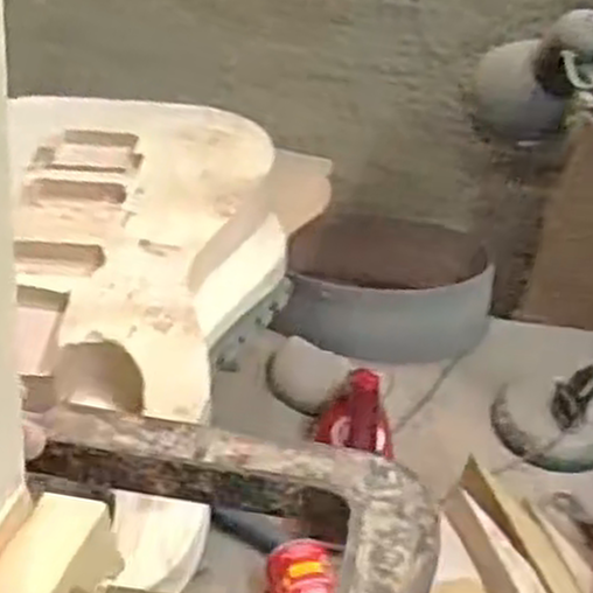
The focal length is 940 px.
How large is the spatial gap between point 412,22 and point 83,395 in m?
0.65

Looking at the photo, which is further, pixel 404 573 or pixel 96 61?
pixel 96 61

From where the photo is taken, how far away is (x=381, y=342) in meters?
1.12

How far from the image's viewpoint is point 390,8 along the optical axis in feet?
3.57

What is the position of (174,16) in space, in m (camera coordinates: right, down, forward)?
(-0.138, -0.316, 1.085)

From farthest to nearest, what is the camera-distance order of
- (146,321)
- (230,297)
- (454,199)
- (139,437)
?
1. (454,199)
2. (230,297)
3. (146,321)
4. (139,437)

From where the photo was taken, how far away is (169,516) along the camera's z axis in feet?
1.92

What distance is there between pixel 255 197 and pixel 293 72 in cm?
36.5

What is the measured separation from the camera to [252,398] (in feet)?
3.65

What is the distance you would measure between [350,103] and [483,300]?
287mm

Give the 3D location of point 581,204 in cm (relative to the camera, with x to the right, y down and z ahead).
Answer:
(33.8, -10.8, 110.7)

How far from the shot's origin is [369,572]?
344 mm

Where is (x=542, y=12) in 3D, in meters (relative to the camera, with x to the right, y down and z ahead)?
(0.277, -0.320, 1.070)

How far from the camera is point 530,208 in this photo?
1.14m

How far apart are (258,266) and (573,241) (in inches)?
19.40

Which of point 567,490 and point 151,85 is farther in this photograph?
point 151,85

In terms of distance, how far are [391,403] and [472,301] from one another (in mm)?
158

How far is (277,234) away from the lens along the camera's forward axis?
0.83 metres

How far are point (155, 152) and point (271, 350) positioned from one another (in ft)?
1.21

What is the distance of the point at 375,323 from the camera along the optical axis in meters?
1.12

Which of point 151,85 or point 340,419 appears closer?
point 340,419

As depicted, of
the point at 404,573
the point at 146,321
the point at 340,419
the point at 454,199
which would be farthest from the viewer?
the point at 454,199

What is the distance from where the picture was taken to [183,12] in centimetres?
108.1
